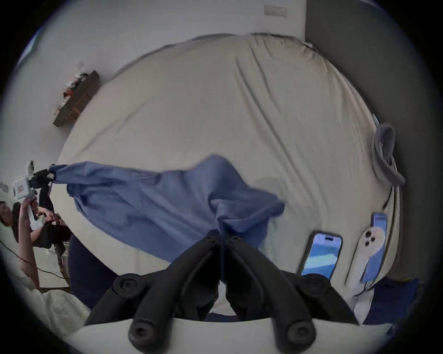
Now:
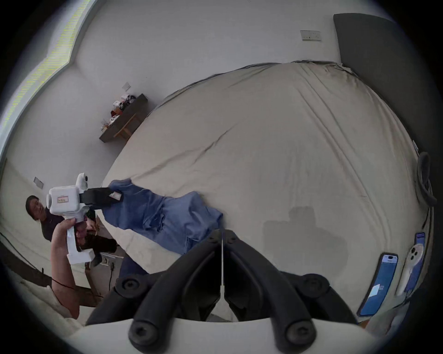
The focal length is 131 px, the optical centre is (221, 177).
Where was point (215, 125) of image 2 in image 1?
[142, 94]
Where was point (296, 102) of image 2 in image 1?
[227, 67]
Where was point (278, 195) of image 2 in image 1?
[174, 156]
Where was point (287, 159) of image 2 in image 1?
[193, 120]
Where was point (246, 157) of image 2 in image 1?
[155, 122]
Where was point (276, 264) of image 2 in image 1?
[167, 230]
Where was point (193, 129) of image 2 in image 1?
[124, 101]
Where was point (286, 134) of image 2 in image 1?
[201, 96]
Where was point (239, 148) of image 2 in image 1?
[153, 114]
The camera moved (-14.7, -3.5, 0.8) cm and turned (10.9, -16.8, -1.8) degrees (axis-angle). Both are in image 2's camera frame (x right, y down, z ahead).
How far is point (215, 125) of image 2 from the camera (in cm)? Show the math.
Same point in image 1: (142, 94)
Lens distortion: too large to triangulate
Depth ≈ 52.7 cm
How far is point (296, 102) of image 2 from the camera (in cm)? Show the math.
Same point in image 1: (227, 67)
Lens distortion: too large to triangulate
Depth ≈ 41.8 cm
